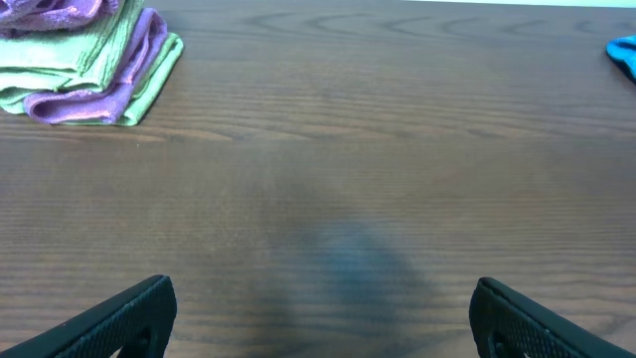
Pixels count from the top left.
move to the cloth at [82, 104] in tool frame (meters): 0.207 to the left, 0.008 up, 0.208 forward
